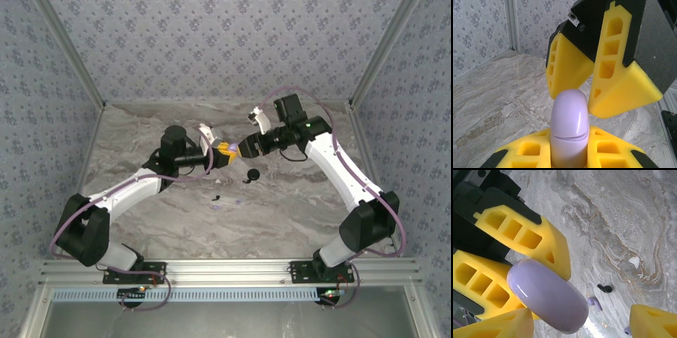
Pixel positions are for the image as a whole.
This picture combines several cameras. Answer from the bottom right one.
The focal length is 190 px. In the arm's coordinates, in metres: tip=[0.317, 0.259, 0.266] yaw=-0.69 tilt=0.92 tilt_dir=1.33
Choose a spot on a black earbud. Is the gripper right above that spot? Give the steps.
Black earbud: at (605, 289)
Going straight down, the gripper lands at: (581, 314)
Gap right in the picture ≈ -0.086 m (measured parallel to the ground, though from here the point appears right of the landing spot)
Gap up in the picture ≈ 0.042 m
Picture right, in the arm's axes = (cos(yaw), sin(yaw)) = (cos(-0.69), sin(-0.69)) = (0.771, -0.637)
Picture up, in the arm's axes = (-sin(yaw), cos(yaw)) = (0.637, 0.771)
Move = gap right × picture right + gap up × picture up = -0.086 × (0.771, -0.637) + 0.042 × (0.637, 0.771) = (-0.040, 0.087) m
Target = tip + move = (0.317, 0.259) + (-0.040, 0.087) = (0.277, 0.346) m
Length of the move = √((-0.040)² + 0.087²) = 0.096 m
Lined up (within 0.02 m)? 0.096 ≥ 0.02, so no
